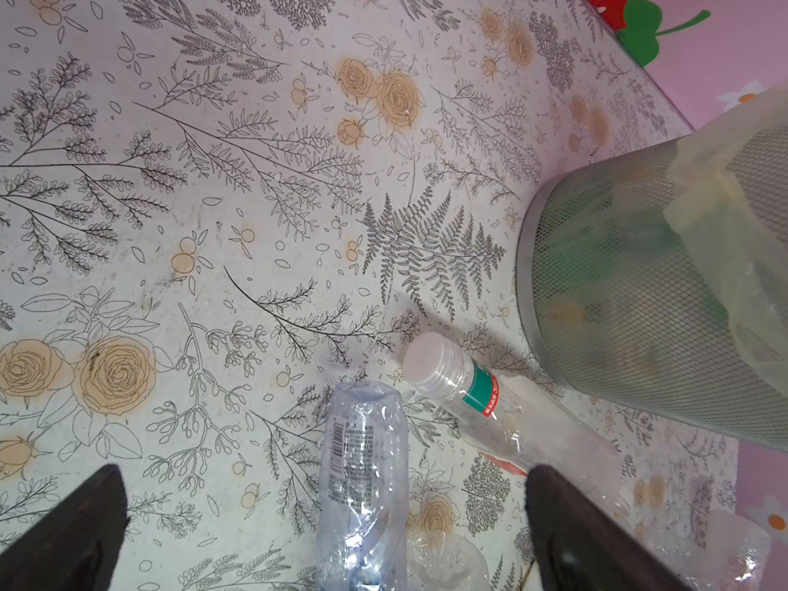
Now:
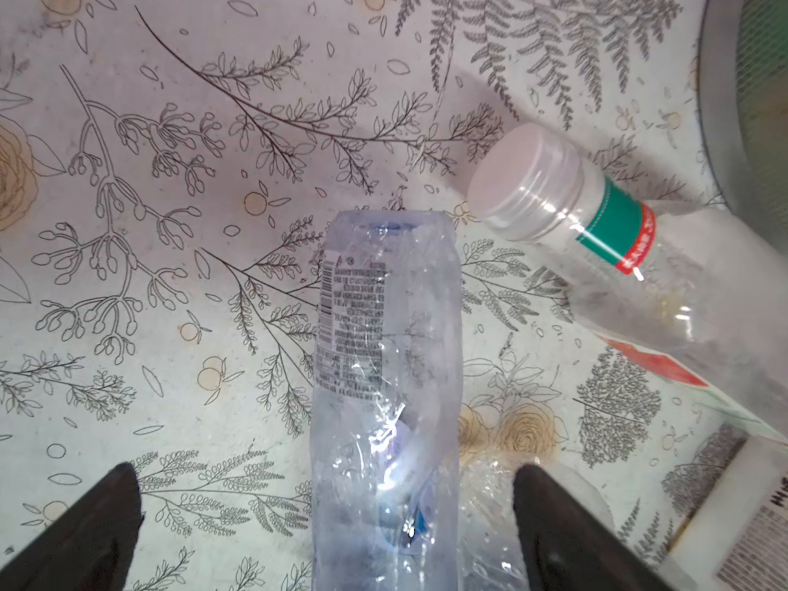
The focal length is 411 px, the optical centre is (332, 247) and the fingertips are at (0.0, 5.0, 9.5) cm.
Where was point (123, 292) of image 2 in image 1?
[200, 445]
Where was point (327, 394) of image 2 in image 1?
[339, 506]
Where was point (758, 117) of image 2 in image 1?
[544, 317]
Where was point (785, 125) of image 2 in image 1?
[557, 324]
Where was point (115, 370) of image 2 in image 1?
[190, 500]
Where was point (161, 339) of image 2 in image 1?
[221, 475]
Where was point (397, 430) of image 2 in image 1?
[378, 526]
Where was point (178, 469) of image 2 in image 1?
[224, 569]
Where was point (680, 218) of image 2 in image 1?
[509, 379]
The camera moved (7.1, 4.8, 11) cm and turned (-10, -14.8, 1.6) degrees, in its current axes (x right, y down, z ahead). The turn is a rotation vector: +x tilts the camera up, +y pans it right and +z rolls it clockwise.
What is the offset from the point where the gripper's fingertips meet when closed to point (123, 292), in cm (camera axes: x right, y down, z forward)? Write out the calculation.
Same point in image 1: (200, 445)
Lens distortion: small
Without the rotation = (200, 445) rotated by (10, 14.8, -1.6) degrees = (319, 358)
Disparity in x = 319 - 123 = 196 px
Pixels from centre = 319 - 332 = -13 px
Depth = (focal length * move right - pixels from centre * move ahead) / disparity = (411 * 7.1 - (-13) * 11) / 196 = (2918.1 - (-143)) / 196 = 3061.1 / 196 = 15.6 cm
Right of the camera = (x - centre x) * depth / focal length = (123 - 332) * 15.6 / 411 = -7.9 cm
Down from the camera = (y - centre y) * depth / focal length = (292 - 247) * 15.6 / 411 = 1.7 cm
Offset = (right, down, depth) - fingertips = (-7.9, 1.7, 15.6) - (0.0, 5.0, 9.5) = (-7.9, -3.3, 6.1) cm
Would closing now pinch that exact spot? no
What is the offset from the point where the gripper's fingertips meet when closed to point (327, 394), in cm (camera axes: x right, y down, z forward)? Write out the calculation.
Same point in image 1: (339, 506)
Lens distortion: small
Without the rotation = (339, 506) rotated by (10, 14.8, -1.6) degrees = (449, 421)
Disparity in x = 449 - 327 = 122 px
Pixels from centre = 449 - 332 = 117 px
Depth = (focal length * move right - pixels from centre * move ahead) / disparity = (411 * 7.1 - 117 * 11) / 122 = (2918.1 - 1287) / 122 = 1631.1 / 122 = 13.4 cm
Right of the camera: about -0.2 cm
Down from the camera: about 4.5 cm
Offset = (right, down, depth) - fingertips = (-0.2, 4.5, 13.4) - (0.0, 5.0, 9.5) = (-0.2, -0.5, 3.9) cm
Would closing now pinch that exact spot? no
